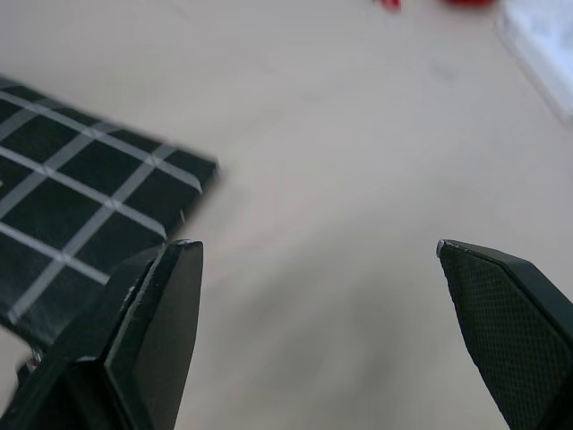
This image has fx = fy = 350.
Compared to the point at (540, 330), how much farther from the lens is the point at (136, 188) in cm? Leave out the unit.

14.1

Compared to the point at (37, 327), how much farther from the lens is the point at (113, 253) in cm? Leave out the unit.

2.5

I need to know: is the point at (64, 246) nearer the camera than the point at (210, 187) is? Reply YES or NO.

YES

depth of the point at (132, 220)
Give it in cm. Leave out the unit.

19.1

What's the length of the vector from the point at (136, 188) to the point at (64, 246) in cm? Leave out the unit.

4.8

